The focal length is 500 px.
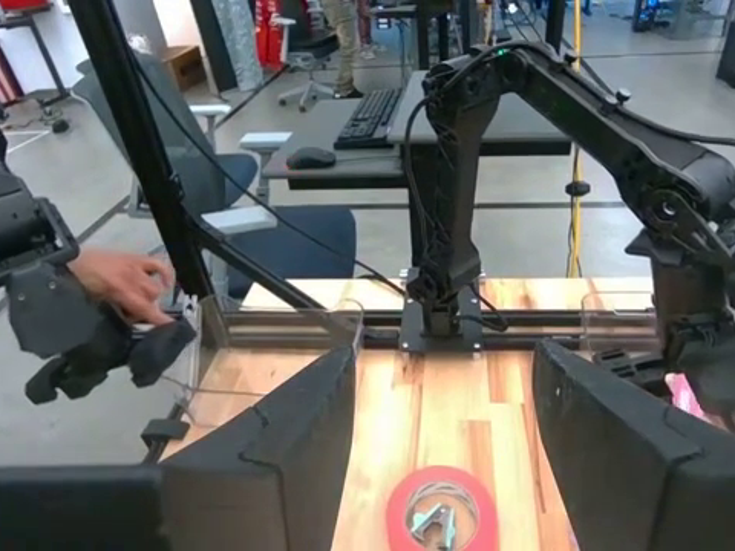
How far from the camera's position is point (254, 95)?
495.3cm

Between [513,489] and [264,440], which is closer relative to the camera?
[264,440]

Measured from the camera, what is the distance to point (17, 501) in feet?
0.120

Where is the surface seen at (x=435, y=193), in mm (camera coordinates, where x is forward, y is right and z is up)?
(623, 87, 103)

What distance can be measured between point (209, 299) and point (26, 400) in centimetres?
167.1

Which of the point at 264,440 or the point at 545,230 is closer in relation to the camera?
the point at 264,440

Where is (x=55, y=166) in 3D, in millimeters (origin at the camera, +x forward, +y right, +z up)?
(4171, -2511, 886)

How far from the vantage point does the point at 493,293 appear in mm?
848

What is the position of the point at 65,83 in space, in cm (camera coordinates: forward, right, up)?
(545.9, -319.4, 203.9)

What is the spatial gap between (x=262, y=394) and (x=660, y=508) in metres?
0.713

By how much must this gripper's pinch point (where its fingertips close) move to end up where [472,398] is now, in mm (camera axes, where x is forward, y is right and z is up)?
(570, 128, -152)

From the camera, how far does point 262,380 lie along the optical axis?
753mm

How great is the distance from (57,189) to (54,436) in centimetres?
254.7

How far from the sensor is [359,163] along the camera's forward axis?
123.9cm

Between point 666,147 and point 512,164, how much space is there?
317.0 centimetres

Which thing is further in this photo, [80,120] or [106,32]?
[80,120]

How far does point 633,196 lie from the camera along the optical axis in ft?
1.326

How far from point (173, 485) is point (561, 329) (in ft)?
2.572

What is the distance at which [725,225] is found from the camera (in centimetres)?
37.5

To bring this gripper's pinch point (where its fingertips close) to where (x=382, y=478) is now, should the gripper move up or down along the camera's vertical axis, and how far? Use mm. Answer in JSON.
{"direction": "down", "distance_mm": 226}

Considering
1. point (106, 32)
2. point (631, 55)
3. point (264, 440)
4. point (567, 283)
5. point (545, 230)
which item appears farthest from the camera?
point (631, 55)

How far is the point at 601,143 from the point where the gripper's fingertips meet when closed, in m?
0.385

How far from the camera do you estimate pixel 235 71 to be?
5.096 metres

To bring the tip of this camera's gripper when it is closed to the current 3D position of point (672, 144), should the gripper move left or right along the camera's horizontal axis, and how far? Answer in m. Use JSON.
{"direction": "right", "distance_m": 0.236}

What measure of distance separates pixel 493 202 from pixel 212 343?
2446mm

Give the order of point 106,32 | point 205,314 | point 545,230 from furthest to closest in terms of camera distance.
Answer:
point 545,230, point 205,314, point 106,32

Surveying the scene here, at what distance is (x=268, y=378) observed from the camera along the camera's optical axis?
2.476 feet
